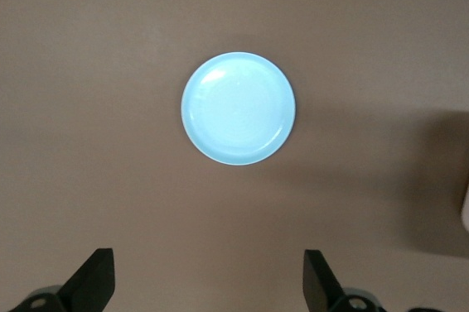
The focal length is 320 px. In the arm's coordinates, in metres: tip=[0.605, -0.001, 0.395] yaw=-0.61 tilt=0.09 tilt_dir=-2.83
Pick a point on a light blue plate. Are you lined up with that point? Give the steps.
Light blue plate: pixel (238, 98)
Where the gripper would land: (234, 147)
Offset right in the image ~ 0.007 m
Offset up in the image ~ 0.083 m
Image right, in the arm's axes = (cos(yaw), sin(yaw)) = (cos(-0.61), sin(-0.61)) = (0.820, -0.573)
Image up, in the arm's axes = (-sin(yaw), cos(yaw)) = (0.573, 0.820)
Move = offset right * image right + offset up * image up = 0.007 * (0.820, -0.573) + 0.083 * (0.573, 0.820) = (0.053, 0.064) m
Target = tip + move = (0.605, -0.001) + (0.053, 0.064) = (0.658, 0.063) m
Length of the move = sqrt(0.053**2 + 0.064**2) = 0.083 m
Lined up (within 0.02 m)? 0.083 >= 0.02, so no
